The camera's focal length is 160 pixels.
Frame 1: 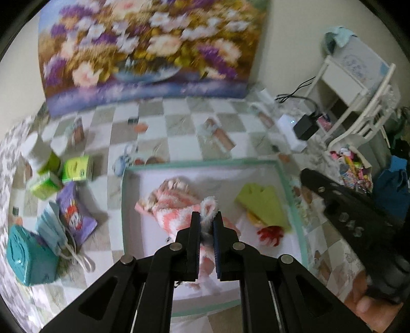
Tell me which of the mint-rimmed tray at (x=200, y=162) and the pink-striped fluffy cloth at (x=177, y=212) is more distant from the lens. The mint-rimmed tray.
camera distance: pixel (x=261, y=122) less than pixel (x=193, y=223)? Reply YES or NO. NO.
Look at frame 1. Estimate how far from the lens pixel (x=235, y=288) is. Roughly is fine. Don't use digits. Two hundred two millimetres.
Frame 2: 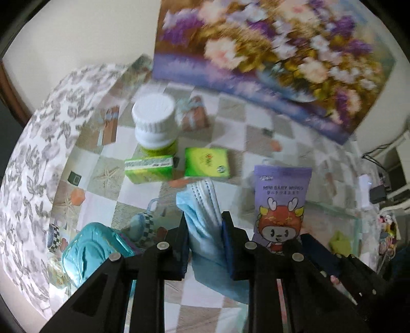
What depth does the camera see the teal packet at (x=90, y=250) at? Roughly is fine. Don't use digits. One hundred six millimetres.
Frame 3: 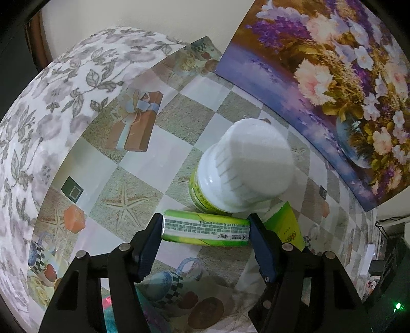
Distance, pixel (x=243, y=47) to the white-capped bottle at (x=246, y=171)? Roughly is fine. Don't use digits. Two hundred thirty-one millimetres.
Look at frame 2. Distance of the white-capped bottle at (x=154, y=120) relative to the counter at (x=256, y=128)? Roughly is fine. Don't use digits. Two hundred twenty-three millimetres.
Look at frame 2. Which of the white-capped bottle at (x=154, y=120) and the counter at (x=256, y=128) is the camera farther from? The counter.
